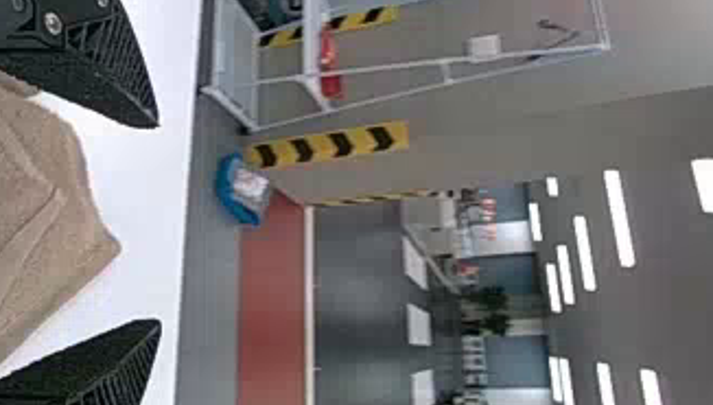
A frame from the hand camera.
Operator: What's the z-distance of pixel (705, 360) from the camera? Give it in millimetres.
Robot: 3877 millimetres.
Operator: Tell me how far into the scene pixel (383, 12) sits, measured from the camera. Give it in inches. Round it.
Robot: Pixel (383, 12) sits about 91 inches away.
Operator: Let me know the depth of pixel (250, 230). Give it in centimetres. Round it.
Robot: About 232 centimetres.
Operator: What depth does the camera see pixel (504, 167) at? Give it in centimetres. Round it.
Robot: About 247 centimetres.
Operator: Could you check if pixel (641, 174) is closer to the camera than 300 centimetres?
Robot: nope
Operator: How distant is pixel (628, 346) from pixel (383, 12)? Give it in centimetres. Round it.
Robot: They're about 572 centimetres apart.
